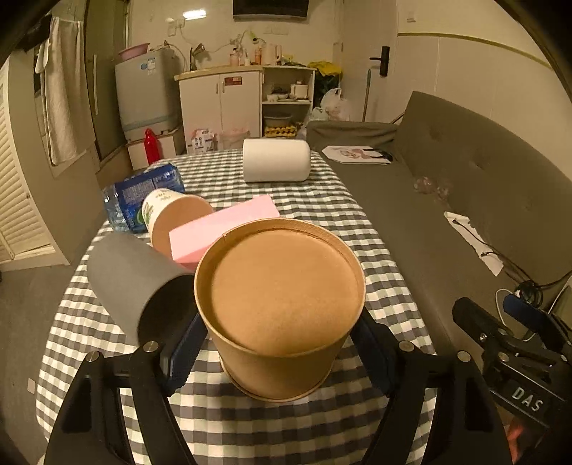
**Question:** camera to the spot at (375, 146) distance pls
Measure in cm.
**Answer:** 107.3 cm

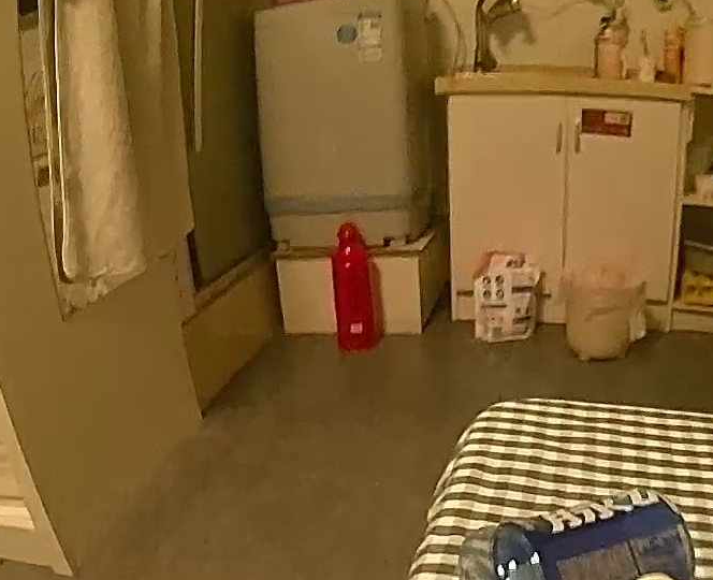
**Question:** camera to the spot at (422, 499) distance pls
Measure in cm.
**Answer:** 123.1 cm

